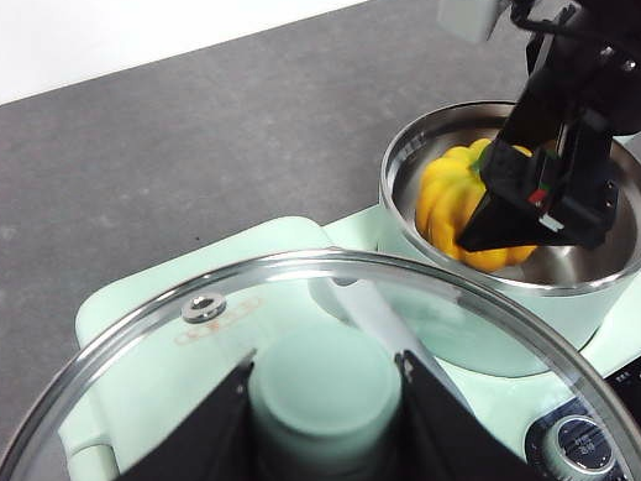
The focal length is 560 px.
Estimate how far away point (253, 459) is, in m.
0.108
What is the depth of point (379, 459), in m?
0.102
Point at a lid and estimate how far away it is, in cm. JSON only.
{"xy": [310, 340], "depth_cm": 11.3}
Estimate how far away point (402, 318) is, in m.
0.282
